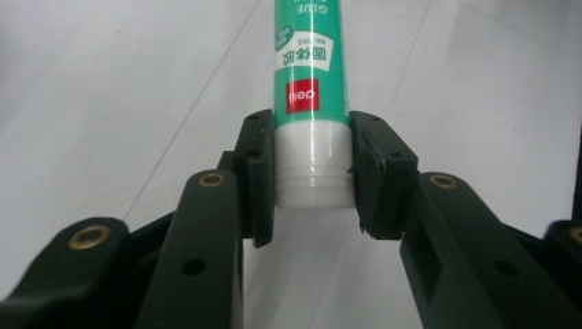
**Is point (308, 113) in excess of 8 in from the lens? Answer in JSON.**
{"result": false}

**In the actual world, the glue stick at (312, 103) is how far from point (251, 187) in inches? Answer in JSON.**
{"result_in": 1.1}

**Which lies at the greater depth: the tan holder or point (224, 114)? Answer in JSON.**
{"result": null}

**Ranking point (183, 141) and point (409, 267) by distance from the camera, which comes out farther? Answer in JSON.**
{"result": "point (183, 141)"}

